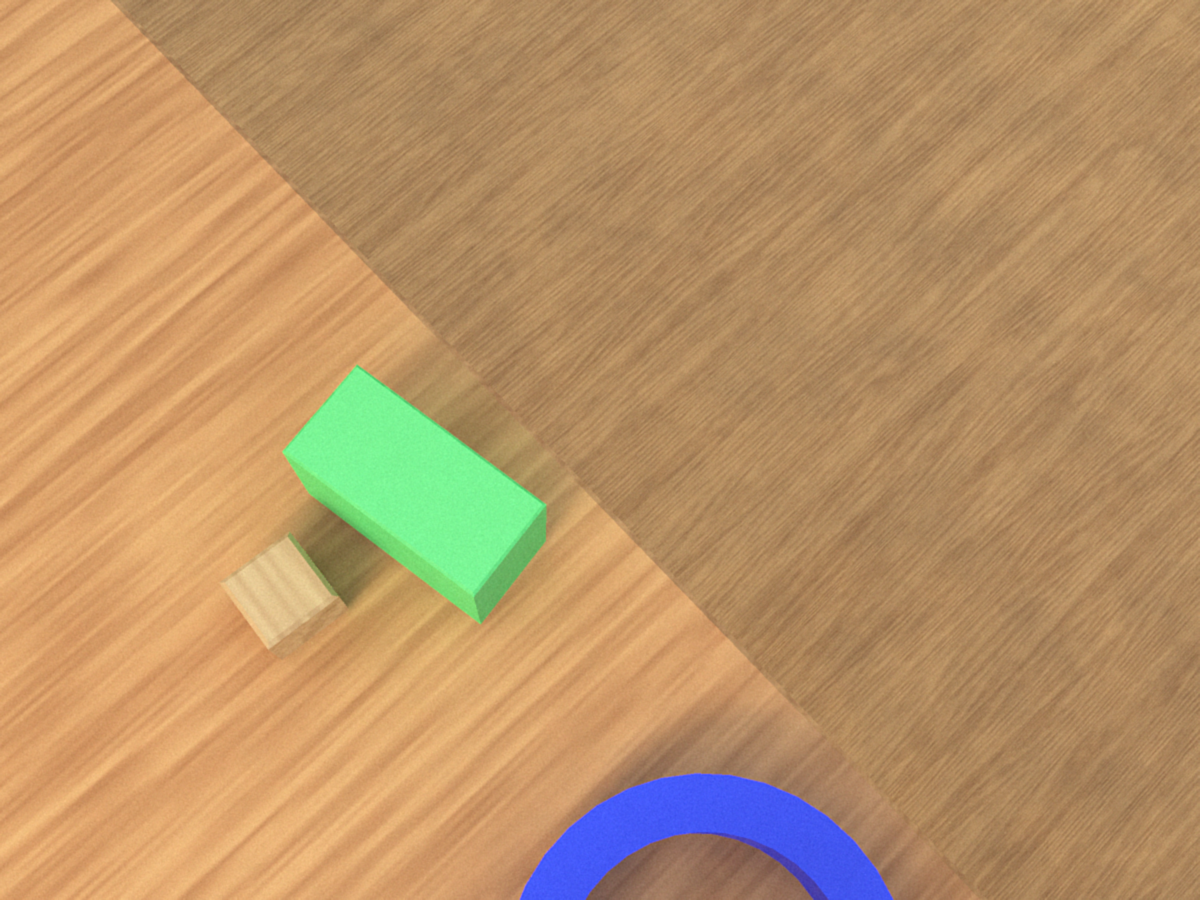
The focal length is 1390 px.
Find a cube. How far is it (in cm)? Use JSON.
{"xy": [284, 596], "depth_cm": 37.6}
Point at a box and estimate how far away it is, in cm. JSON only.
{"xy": [418, 493], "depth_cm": 36.2}
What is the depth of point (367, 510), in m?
0.361
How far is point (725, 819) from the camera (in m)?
0.364
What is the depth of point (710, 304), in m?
1.108
